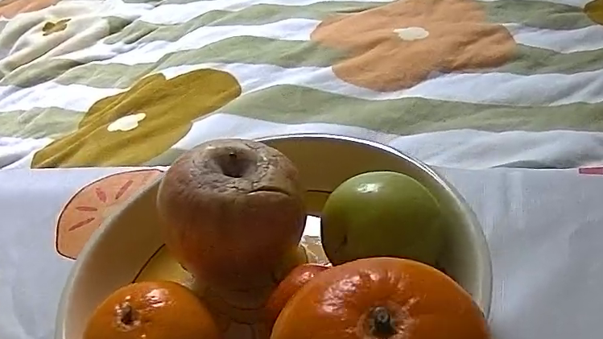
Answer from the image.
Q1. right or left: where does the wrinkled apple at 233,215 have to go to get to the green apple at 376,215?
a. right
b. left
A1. a. right

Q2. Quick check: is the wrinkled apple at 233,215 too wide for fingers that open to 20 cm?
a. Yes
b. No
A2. b. No

